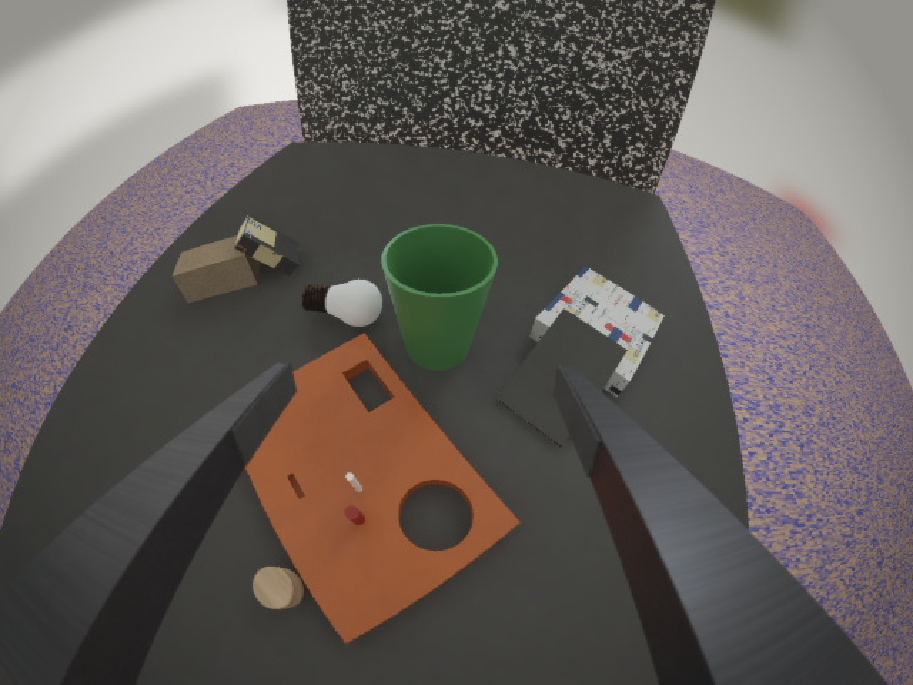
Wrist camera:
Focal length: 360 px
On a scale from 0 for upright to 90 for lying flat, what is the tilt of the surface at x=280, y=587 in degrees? 90
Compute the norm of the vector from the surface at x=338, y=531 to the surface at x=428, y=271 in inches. 8.3
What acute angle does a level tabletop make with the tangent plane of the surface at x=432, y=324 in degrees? 83
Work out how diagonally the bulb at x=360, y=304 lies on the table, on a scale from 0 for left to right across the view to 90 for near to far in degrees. 7
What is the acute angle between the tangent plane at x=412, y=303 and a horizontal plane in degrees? 83
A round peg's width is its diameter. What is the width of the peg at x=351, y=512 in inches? 0.4
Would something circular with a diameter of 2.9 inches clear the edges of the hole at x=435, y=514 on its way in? No
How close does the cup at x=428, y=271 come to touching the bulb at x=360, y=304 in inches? 1.0
